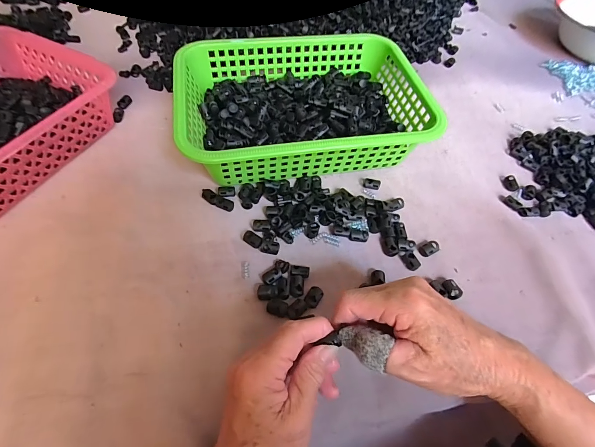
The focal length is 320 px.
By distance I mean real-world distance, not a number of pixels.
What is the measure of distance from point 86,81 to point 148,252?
25.2 centimetres

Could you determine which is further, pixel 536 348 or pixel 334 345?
pixel 536 348

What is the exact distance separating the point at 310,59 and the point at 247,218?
26.2 cm

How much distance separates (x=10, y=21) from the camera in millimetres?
526

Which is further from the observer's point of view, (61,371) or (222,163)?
(222,163)

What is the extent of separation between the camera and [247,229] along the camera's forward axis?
1.168ft

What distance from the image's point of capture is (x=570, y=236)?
14.91 inches

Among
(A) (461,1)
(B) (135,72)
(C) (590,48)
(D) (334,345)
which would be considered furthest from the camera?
(A) (461,1)

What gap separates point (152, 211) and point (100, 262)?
79 millimetres

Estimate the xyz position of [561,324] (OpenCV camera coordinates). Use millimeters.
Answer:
(259, 99, 314)

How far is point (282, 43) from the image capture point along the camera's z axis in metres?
0.444

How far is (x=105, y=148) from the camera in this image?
1.349 feet

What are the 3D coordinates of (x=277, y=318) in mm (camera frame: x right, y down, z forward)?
(-19, 90, 301)

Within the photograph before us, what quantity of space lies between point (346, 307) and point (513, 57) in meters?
0.660

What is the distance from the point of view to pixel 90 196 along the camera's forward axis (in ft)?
1.211

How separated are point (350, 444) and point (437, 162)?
13.68 inches

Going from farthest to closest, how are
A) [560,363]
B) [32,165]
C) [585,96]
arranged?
[585,96]
[32,165]
[560,363]

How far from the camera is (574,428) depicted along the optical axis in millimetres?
200

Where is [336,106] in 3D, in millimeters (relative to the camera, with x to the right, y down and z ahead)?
(50, -148, 406)

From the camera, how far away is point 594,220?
391mm

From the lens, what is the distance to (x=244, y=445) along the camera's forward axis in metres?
0.186

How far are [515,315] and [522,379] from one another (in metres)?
0.138
